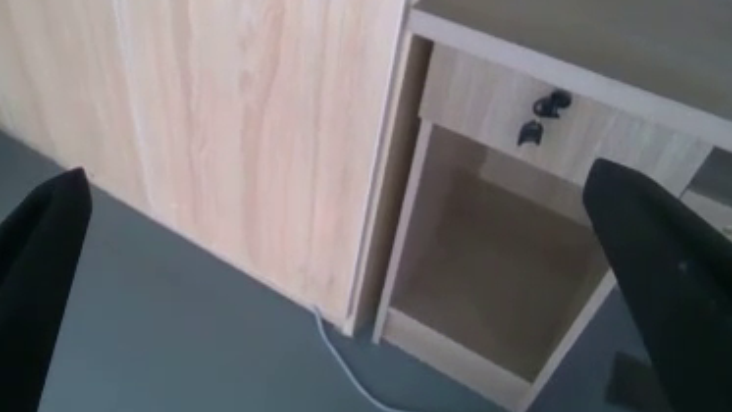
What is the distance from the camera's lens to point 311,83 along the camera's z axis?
0.806 metres

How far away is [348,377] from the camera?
1.110 metres

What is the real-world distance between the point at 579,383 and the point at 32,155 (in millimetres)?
1147

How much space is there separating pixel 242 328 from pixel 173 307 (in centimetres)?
13.3

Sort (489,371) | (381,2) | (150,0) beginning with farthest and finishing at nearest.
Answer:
(489,371) → (150,0) → (381,2)

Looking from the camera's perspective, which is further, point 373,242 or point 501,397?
point 501,397

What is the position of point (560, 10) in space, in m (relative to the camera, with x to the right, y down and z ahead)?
(0.196, -0.201, 0.709)

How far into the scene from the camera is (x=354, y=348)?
1145 mm

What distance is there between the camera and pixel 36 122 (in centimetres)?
118.2

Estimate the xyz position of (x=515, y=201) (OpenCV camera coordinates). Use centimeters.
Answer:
(26.6, -0.7, 124.7)

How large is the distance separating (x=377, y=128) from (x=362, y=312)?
0.400m

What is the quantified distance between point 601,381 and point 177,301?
2.452ft

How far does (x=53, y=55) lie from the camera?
101.9 cm

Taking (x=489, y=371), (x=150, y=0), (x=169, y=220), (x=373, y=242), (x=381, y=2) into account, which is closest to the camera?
(x=381, y=2)

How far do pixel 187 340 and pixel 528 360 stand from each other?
56.4 centimetres

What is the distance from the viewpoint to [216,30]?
2.692 ft

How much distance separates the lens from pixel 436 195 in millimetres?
1000

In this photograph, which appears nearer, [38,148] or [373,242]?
[373,242]

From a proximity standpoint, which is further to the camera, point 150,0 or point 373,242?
point 373,242

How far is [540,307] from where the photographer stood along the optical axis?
1116 millimetres

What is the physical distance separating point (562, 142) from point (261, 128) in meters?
0.393

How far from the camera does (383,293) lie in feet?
3.413

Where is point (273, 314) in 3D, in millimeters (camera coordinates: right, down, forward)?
(-170, 198, 1160)
